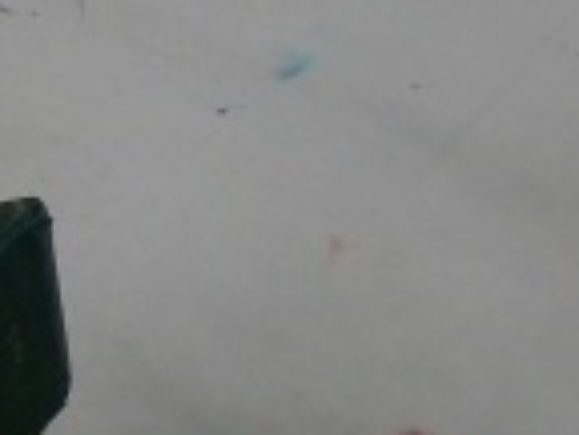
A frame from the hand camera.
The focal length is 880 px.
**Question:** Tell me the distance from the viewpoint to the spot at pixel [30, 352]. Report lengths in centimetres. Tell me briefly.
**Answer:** The spot at pixel [30, 352] appears at a camera distance of 8.4 cm.

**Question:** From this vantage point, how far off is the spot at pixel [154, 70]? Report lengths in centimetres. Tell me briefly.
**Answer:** Relative to the camera, the spot at pixel [154, 70] sits at a depth of 21.5 cm.

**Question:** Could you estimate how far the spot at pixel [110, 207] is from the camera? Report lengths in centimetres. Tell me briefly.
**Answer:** Measured from the camera, the spot at pixel [110, 207] is 18.2 cm away.

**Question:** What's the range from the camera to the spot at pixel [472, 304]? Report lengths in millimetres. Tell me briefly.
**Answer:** The spot at pixel [472, 304] sits 160 mm from the camera.

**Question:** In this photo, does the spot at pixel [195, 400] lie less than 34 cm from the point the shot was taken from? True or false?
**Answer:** true

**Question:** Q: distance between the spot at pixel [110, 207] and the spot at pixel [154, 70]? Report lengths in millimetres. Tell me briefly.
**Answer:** Straight-line distance, the spot at pixel [110, 207] to the spot at pixel [154, 70]: 47 mm.

